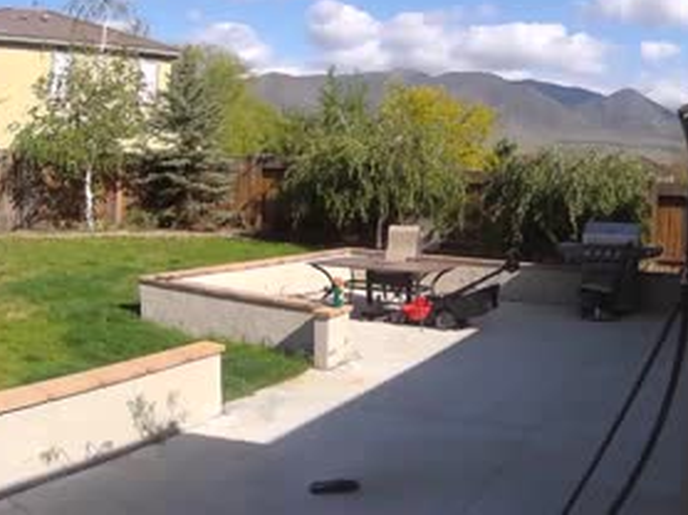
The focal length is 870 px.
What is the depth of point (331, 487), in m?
4.842
